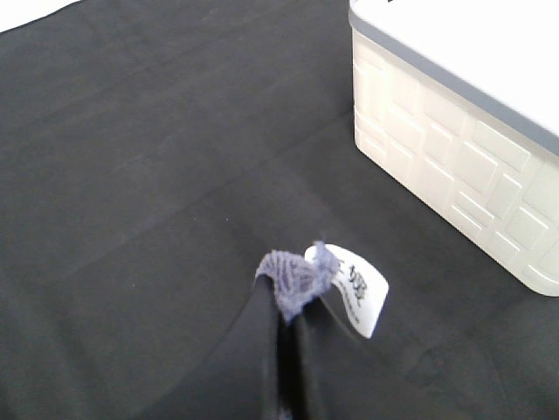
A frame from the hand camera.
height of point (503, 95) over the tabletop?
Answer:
Around 21.3 cm
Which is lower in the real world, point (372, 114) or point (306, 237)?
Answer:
Point (306, 237)
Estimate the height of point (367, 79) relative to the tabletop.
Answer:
Around 13.7 cm
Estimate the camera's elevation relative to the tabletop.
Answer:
Around 46.1 cm
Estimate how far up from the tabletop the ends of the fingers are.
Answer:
Around 34.5 cm
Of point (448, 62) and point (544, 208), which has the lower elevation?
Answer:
Point (544, 208)
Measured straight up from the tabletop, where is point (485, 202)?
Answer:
Around 8.3 cm
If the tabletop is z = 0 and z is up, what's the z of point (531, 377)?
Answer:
Around 0.0 cm
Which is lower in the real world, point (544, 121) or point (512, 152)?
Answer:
Point (512, 152)
